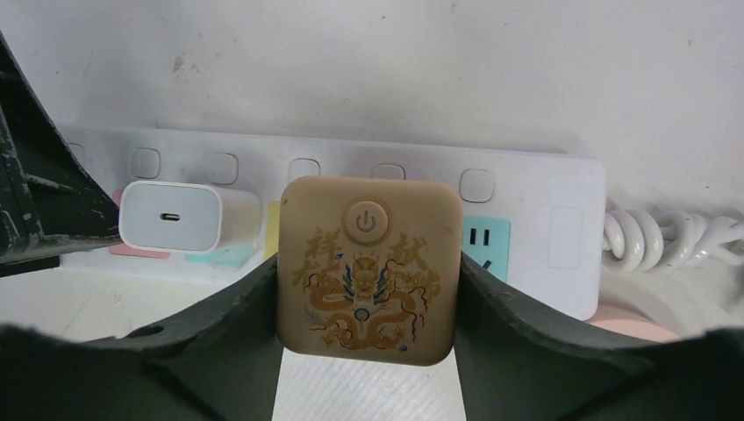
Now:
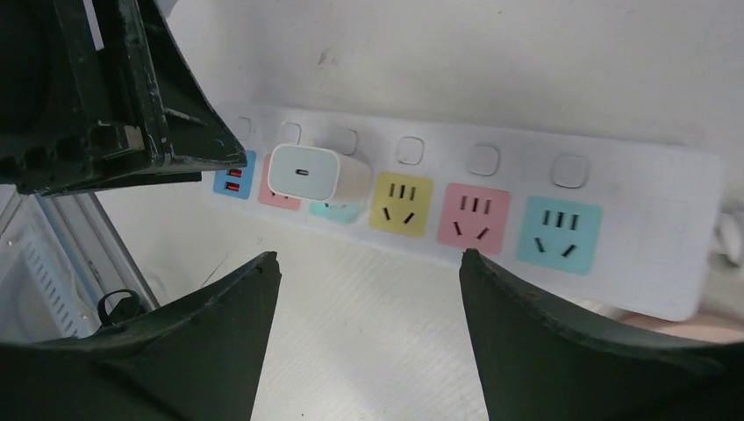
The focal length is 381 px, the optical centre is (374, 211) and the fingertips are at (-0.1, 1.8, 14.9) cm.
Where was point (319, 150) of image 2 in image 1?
[191, 186]
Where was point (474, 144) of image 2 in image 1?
[377, 163]
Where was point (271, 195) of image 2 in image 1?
[128, 247]
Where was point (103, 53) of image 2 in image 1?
out of view
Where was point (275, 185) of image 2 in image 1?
[134, 237]
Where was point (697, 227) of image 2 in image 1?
[591, 230]
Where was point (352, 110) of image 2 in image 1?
[225, 128]
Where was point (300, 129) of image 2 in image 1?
[159, 155]
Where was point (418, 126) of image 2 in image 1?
[311, 146]
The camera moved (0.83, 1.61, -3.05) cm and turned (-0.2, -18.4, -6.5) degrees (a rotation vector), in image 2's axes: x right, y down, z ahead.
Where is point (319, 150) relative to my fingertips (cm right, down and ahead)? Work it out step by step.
Match in image 1: (191, 186)
Lens distortion: small
With the camera's turn undone = (191, 186) rotated by (0.2, 18.4, 6.5) degrees = (329, 175)
Disparity in y = 175 - 150 = 25 px
Pixels from centre = 175 - 211 = -36 px
Depth = (focal length * move down - pixels from centre * move ahead) / disparity = (381 * 1.61 - (-36) * (-3.05)) / 25 = (613.41 - 109.8) / 25 = 503.61 / 25 = 20.1 cm
Right of the camera = (x - centre x) * depth / focal length = (319 - 374) * 20.1 / 381 = -2.9 cm
Down from the camera = (y - centre y) * depth / focal length = (150 - 211) * 20.1 / 381 = -3.2 cm
Offset = (right, down, depth) - fingertips = (-2.9, -3.2, 20.1) - (-0.1, 1.8, 14.9) = (-2.8, -5.0, 5.2) cm
If I closed now, would that point be between the fingertips? no
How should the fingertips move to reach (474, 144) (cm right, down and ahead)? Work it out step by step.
Match in image 1: (377, 163)
Lens distortion: small
With the camera's turn undone = (377, 163) rotated by (0.2, 18.4, 6.5) degrees = (510, 167)
Disparity in x = 510 - 474 = 36 px
Pixels from centre = 510 - 374 = 136 px
Depth = (focal length * move right - pixels from centre * move ahead) / disparity = (381 * 0.83 - 136 * (-3.05)) / 36 = (316.23 - (-414.8)) / 36 = 731.03 / 36 = 20.3 cm
Right of the camera = (x - centre x) * depth / focal length = (474 - 374) * 20.3 / 381 = 5.3 cm
Down from the camera = (y - centre y) * depth / focal length = (144 - 211) * 20.3 / 381 = -3.6 cm
Offset = (right, down, depth) - fingertips = (5.3, -3.6, 20.3) - (-0.1, 1.8, 14.9) = (5.4, -5.4, 5.4) cm
If I closed now, would that point be between the fingertips? no
